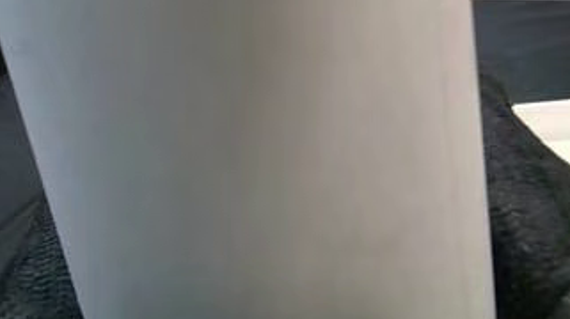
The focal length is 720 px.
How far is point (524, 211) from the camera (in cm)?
6.5
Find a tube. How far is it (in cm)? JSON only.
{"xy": [215, 82], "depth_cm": 5.6}
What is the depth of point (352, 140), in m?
0.057
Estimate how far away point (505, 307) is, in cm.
6.3
